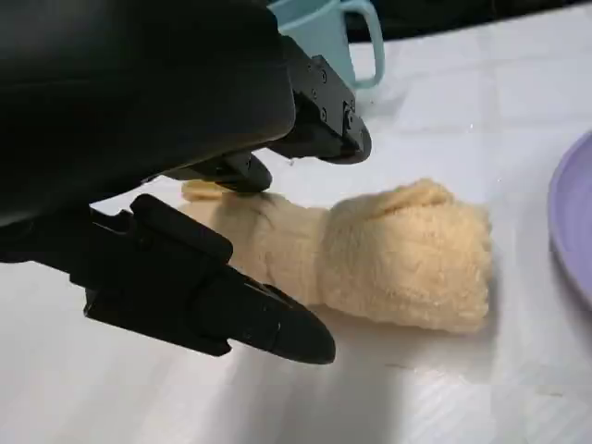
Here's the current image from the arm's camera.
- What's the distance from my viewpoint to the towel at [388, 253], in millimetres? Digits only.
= 146
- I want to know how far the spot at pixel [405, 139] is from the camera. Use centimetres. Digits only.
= 28.5
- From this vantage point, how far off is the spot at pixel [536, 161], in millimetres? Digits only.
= 224
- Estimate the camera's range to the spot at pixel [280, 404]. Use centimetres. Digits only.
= 17.7
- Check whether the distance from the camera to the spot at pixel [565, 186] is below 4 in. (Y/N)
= N.
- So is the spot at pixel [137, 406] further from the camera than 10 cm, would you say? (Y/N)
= Y.
